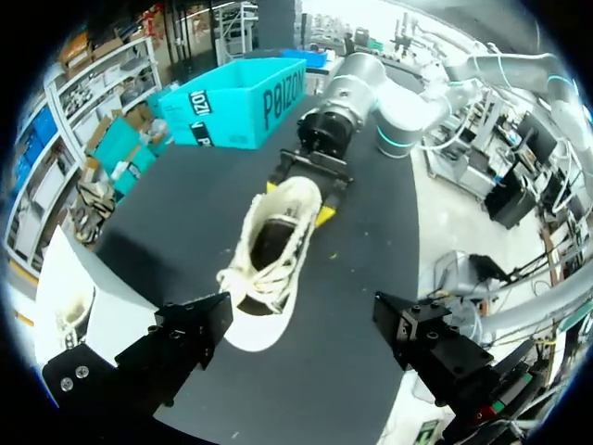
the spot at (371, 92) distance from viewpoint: 284 mm
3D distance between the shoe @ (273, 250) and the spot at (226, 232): 128 mm
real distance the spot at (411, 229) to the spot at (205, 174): 439 mm
